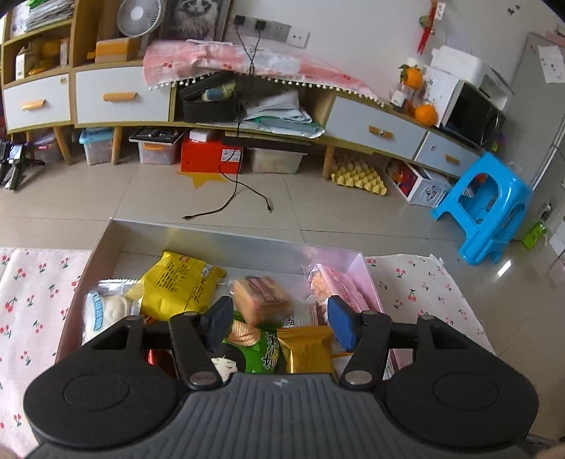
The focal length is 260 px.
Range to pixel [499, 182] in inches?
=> 32.3
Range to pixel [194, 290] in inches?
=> 7.3
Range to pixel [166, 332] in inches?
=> 3.4
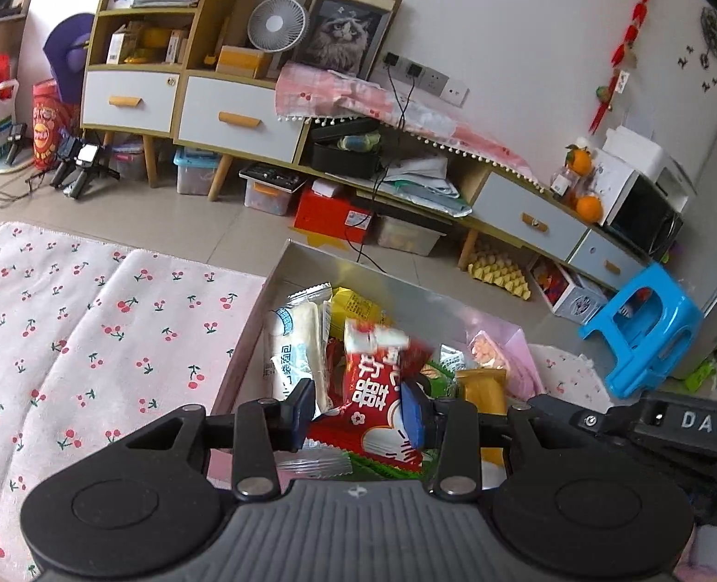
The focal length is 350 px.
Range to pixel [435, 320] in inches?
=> 12.8
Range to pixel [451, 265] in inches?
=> 46.6
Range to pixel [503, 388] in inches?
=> 8.8
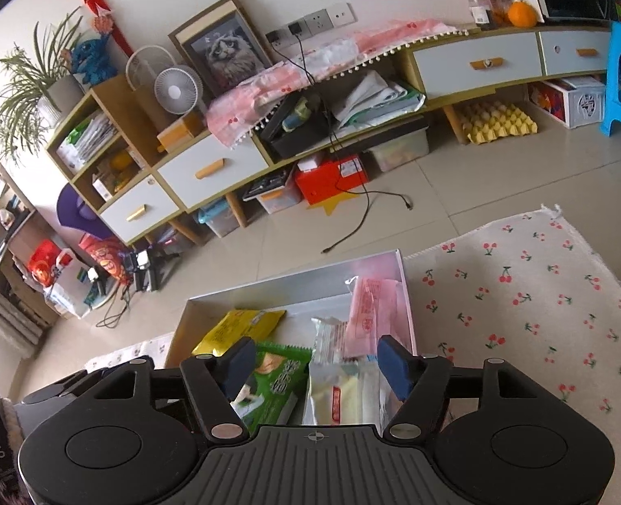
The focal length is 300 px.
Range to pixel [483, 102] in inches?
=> 38.0
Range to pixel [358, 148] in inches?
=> 36.4
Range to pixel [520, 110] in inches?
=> 34.1
